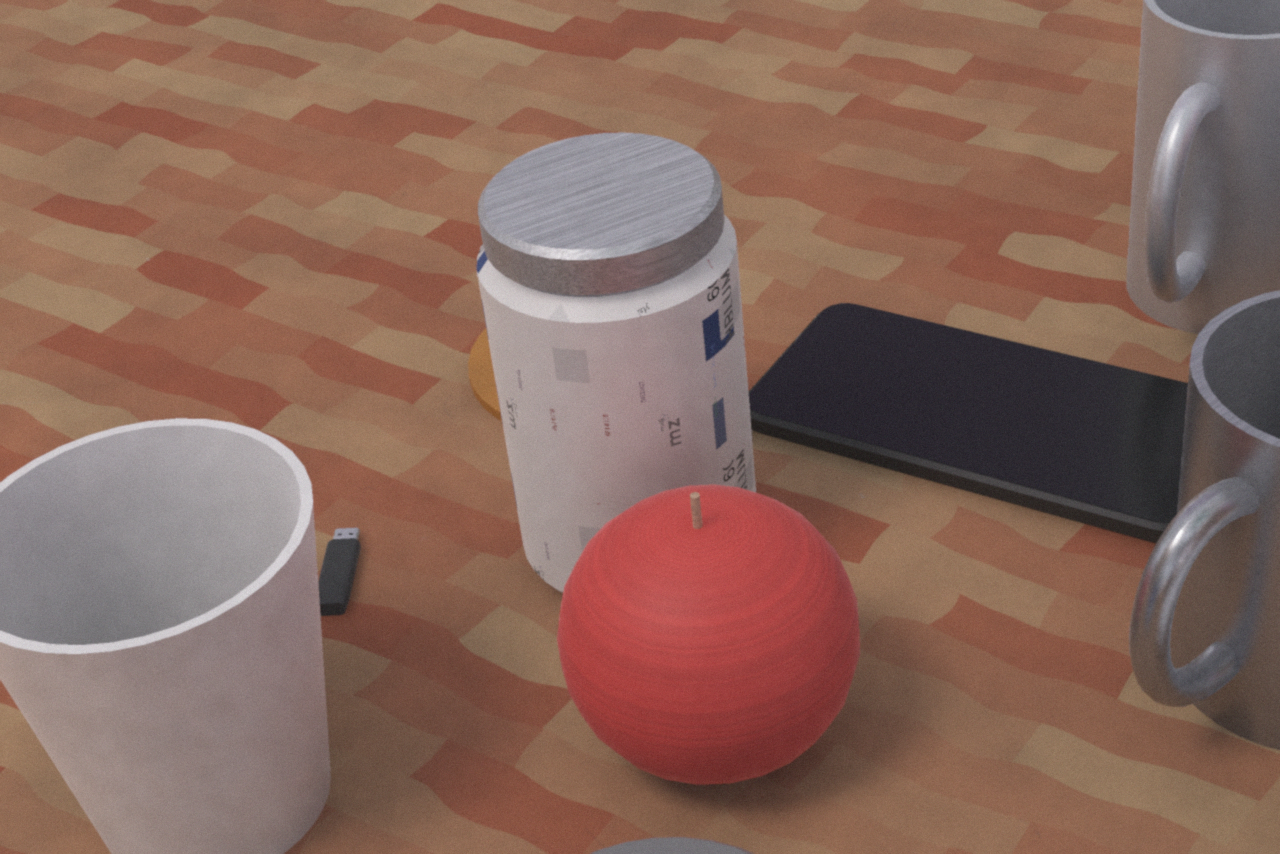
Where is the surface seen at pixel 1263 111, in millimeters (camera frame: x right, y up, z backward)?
(199, 101, -631)

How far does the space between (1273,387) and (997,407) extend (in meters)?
0.120

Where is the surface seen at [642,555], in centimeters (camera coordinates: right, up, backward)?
(0.1, -3.3, -50.7)

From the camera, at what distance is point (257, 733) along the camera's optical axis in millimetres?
499

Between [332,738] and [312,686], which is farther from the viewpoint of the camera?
[332,738]

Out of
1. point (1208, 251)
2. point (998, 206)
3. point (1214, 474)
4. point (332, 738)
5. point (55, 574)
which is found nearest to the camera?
point (1214, 474)

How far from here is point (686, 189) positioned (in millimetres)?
544

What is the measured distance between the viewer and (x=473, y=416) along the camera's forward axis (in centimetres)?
68.8

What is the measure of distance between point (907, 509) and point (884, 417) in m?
0.039

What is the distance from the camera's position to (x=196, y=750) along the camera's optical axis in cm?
49.0

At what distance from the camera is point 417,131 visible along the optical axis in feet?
2.833

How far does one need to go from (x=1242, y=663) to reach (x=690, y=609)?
0.149 metres

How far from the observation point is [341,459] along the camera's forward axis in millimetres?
675

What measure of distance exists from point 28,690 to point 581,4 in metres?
0.558

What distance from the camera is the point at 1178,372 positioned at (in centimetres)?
66.9

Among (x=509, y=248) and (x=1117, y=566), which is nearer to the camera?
(x=509, y=248)

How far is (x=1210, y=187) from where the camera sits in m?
0.652
